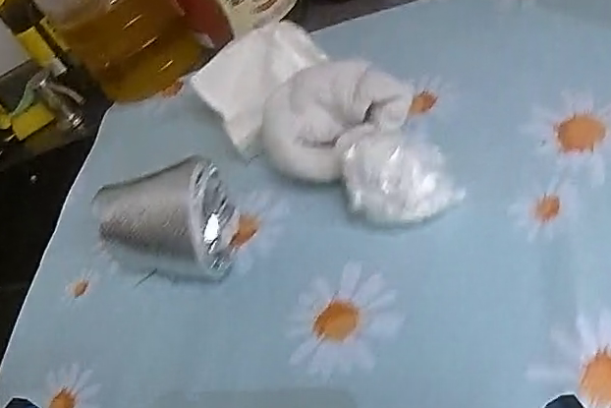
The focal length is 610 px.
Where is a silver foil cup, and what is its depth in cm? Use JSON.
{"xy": [172, 220], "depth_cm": 32.5}
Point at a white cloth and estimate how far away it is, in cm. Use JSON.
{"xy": [324, 104], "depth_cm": 32.8}
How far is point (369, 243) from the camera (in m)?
0.31
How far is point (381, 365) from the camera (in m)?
0.27
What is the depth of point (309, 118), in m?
0.33
